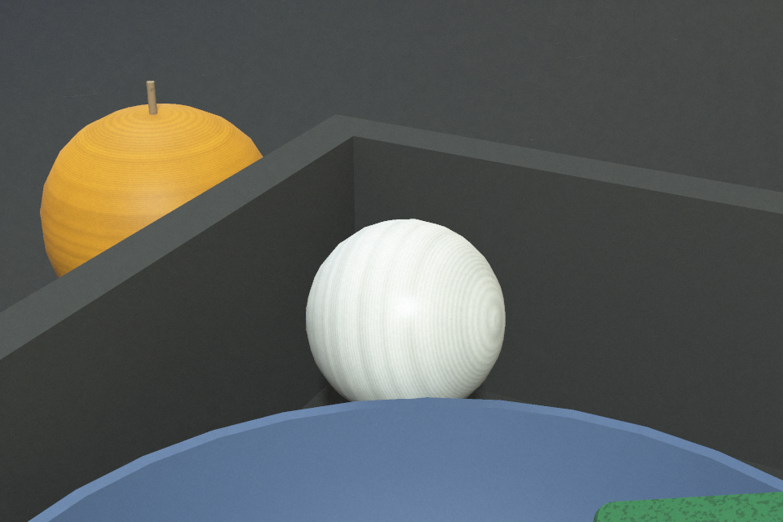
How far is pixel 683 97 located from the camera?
2.007ft

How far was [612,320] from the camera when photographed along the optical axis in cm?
33.3

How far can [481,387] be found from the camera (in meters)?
0.363

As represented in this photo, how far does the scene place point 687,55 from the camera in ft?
2.216

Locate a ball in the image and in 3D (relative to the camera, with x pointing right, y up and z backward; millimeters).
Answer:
(405, 314), at (3, -11, -245)

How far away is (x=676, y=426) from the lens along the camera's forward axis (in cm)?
33.7

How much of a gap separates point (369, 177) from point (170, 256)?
0.086 metres

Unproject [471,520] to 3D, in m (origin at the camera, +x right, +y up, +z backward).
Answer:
(0.016, -0.053, -0.252)

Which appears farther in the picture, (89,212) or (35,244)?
(35,244)

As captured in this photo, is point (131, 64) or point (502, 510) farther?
point (131, 64)

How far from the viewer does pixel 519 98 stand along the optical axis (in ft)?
2.007

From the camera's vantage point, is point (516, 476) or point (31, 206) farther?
point (31, 206)

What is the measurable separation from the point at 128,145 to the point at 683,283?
166mm

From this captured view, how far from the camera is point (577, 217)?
326mm

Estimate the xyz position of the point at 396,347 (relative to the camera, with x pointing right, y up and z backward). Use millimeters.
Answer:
(1, -17, -246)

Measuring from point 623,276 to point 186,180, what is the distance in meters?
0.130

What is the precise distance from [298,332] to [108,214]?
68mm

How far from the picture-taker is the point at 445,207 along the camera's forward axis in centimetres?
34.4
